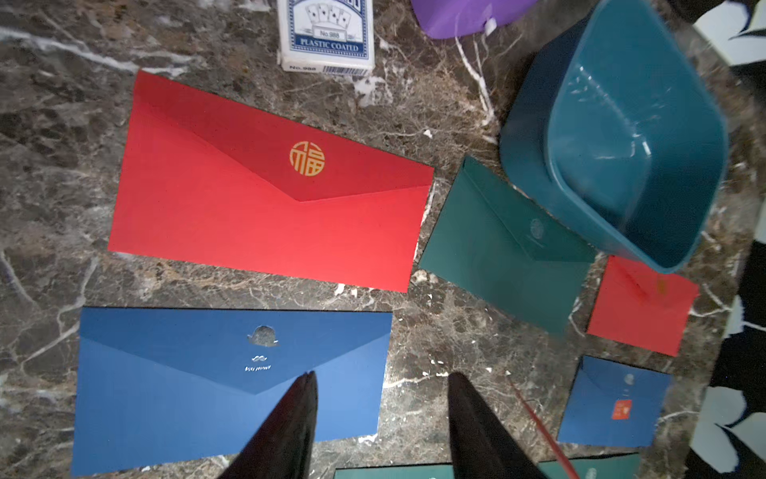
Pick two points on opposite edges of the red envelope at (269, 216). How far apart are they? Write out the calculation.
True span ≈ 11.0 cm
Edges: (261, 271), (285, 119)
Span in pixels = sqrt((285 - 261)^2 + (271 - 119)^2) = 154 px
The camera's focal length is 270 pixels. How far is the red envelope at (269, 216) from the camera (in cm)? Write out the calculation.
Distance = focal length * true span / span in pixels = 270 * 11.0 / 154 = 19.3 cm
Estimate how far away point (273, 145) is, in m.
0.197
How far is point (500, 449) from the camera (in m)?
0.061
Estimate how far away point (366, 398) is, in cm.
24.8
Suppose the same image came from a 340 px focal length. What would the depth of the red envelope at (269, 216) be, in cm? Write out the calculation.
Distance = focal length * true span / span in pixels = 340 * 11.0 / 154 = 24.3 cm
